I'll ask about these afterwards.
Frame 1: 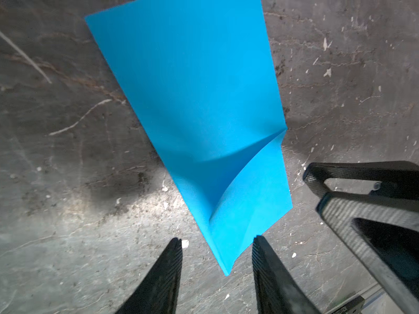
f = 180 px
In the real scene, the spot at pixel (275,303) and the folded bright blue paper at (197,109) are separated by ten centimetres, point to point.
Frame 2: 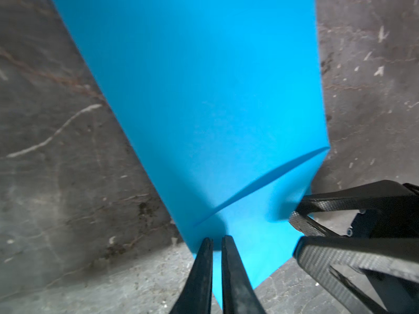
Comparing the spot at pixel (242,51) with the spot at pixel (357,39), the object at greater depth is the spot at pixel (357,39).
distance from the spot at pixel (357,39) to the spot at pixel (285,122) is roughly eight centimetres
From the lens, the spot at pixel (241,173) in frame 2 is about nine centimetres away.
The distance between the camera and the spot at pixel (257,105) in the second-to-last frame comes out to thirteen centimetres.
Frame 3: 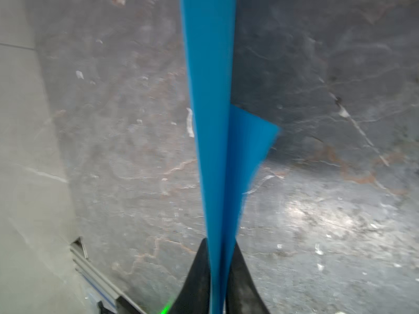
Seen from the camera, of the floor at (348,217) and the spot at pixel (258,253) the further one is the spot at pixel (258,253).
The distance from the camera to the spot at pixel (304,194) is twelve centimetres.
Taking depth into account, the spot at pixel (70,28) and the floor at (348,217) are thirty-six centimetres apart.
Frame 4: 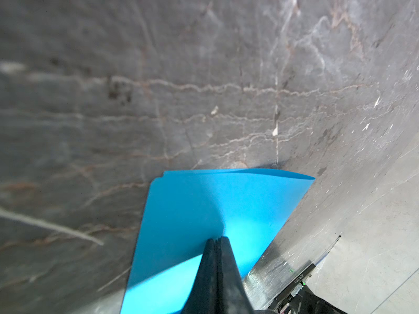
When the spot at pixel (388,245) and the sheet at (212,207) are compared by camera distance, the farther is the spot at pixel (388,245).
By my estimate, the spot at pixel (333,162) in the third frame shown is eleven centimetres from the camera.
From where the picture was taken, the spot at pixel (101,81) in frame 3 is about twenty-three centimetres away.
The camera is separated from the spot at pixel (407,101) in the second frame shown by sixteen centimetres.
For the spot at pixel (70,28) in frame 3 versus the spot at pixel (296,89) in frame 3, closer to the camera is the spot at pixel (296,89) in frame 3.
